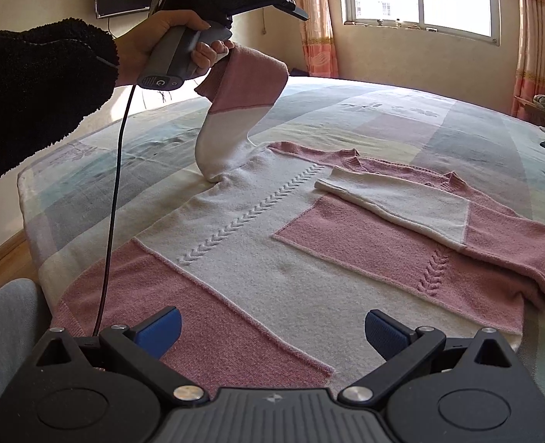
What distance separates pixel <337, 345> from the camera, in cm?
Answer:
Pixel <337, 345> sits about 20.7 centimetres away.
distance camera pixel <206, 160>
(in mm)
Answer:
Around 443 millimetres.
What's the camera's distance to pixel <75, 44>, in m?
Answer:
I'd estimate 0.167 metres.
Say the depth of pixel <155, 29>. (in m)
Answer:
Its depth is about 0.221 metres.
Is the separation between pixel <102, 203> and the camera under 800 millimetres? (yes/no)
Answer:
yes
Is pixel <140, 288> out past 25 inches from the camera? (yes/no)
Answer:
no
